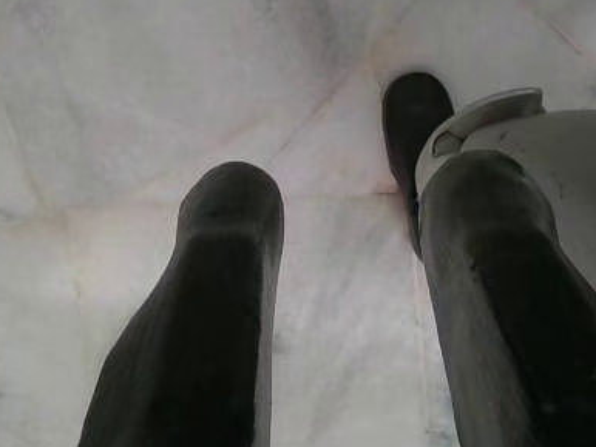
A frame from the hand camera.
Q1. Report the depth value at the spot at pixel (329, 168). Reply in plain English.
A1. Somewhere near 58.9 cm.

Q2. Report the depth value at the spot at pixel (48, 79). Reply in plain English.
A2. Somewhere near 59.4 cm.

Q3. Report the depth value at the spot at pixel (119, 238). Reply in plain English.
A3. Somewhere near 62.9 cm.

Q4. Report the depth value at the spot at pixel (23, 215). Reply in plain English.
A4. Somewhere near 63.4 cm.

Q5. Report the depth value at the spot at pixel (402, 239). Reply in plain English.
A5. Somewhere near 60.1 cm.

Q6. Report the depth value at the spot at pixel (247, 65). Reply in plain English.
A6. Somewhere near 57.0 cm.

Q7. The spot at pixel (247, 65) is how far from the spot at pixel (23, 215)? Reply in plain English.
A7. About 27.6 cm apart.

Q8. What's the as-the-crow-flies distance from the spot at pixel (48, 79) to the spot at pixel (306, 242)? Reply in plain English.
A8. My estimate is 29.5 cm.

